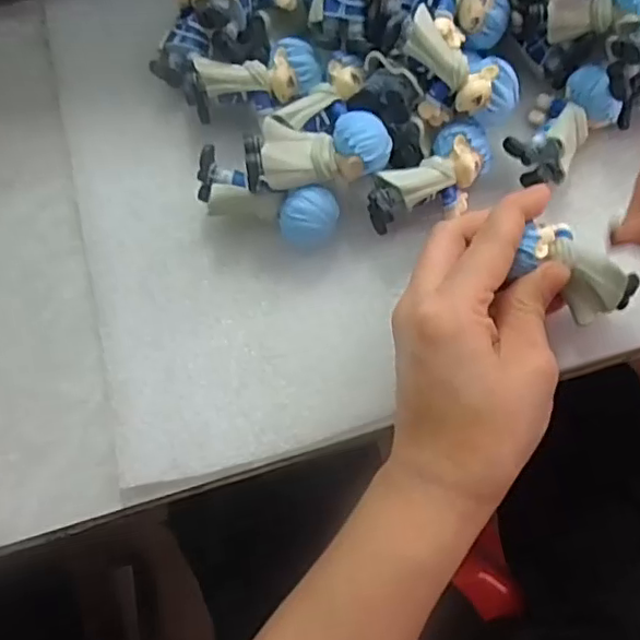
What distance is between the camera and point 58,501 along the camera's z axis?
11.37 inches

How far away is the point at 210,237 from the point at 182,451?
0.100m

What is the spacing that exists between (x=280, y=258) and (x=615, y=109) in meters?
0.169

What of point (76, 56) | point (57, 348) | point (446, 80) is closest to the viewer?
point (446, 80)

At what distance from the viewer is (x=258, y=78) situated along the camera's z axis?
30.5 centimetres

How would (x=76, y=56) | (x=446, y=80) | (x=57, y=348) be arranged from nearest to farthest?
(x=446, y=80) → (x=57, y=348) → (x=76, y=56)

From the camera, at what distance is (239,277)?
30.8cm

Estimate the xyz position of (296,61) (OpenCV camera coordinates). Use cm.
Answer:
(-1.0, -11.7, 30.5)

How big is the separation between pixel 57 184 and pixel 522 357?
0.768ft

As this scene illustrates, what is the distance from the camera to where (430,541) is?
0.767 feet

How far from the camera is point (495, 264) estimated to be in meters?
0.240

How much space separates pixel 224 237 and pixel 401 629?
0.186 meters

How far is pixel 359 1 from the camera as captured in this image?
298mm

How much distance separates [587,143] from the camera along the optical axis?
0.309 metres

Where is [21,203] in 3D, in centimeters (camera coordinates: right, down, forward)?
(-14.2, -5.6, 33.2)

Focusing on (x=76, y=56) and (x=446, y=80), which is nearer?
(x=446, y=80)

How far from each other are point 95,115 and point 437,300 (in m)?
0.209

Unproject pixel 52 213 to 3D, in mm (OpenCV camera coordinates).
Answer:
(-126, -50, 327)

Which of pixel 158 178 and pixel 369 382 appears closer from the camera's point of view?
pixel 369 382

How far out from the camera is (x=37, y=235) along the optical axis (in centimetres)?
32.7

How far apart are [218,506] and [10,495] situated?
0.167m

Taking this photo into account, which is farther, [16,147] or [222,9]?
[16,147]

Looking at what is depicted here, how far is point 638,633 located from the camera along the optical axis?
1.309 feet
